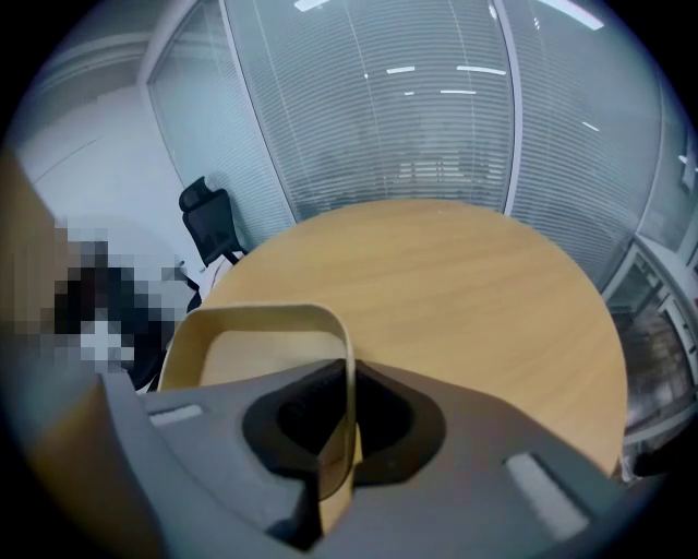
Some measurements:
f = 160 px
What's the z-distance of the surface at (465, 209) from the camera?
about 487mm
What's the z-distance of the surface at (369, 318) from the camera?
about 253mm
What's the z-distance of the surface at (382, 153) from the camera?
about 585mm
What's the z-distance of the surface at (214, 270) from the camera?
about 958mm
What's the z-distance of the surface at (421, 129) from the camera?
about 472mm
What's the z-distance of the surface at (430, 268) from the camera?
about 308mm
